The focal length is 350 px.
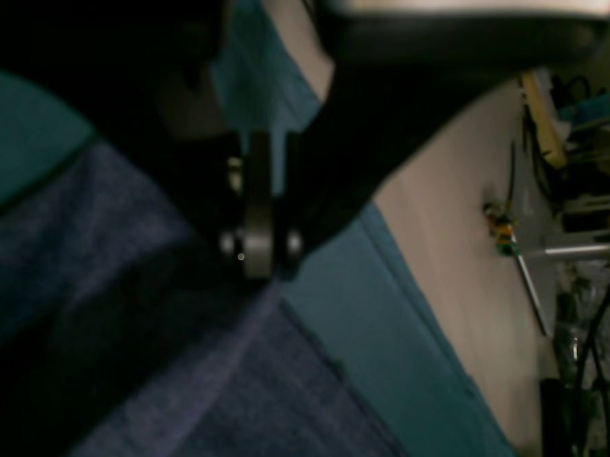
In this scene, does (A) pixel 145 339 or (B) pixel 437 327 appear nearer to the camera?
(A) pixel 145 339

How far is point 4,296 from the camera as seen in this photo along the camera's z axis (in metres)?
0.107

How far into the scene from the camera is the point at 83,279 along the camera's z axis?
12.5 cm

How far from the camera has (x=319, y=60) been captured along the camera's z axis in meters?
0.281

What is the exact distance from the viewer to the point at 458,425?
0.350 m

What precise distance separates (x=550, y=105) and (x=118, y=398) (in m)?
1.088

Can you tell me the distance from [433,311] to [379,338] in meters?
0.103

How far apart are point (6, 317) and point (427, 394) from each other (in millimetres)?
313

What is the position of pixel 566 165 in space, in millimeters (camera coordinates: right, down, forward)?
(689, -168, 1049)

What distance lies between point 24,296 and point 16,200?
3.2cm

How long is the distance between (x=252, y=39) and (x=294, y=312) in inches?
6.80

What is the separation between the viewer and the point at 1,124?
115mm

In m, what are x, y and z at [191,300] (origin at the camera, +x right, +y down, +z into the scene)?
(-0.051, 0.033, 0.154)

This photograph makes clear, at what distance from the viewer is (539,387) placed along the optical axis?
566 mm

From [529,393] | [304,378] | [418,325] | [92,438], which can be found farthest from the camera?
[529,393]

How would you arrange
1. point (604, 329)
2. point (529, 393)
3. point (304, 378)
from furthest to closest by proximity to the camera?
point (604, 329), point (529, 393), point (304, 378)

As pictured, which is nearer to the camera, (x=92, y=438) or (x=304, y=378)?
(x=92, y=438)

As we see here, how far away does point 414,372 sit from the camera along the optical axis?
314 millimetres

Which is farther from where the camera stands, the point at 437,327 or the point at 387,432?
the point at 437,327

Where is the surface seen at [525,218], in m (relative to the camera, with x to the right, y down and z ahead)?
(0.376, -0.018, 0.670)

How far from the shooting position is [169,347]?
0.145 m

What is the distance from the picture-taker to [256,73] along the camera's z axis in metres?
0.218

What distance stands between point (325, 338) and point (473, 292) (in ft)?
0.943
